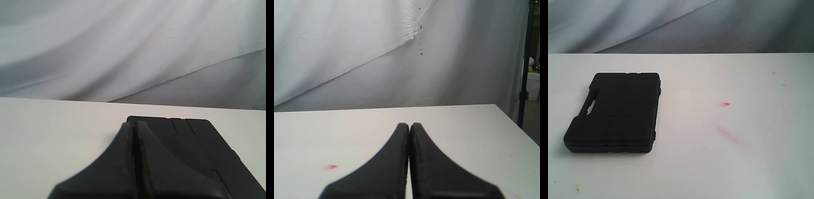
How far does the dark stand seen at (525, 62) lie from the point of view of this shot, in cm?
88.4cm
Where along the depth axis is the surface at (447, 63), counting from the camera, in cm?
92.8cm
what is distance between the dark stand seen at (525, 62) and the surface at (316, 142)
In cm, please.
85.9cm
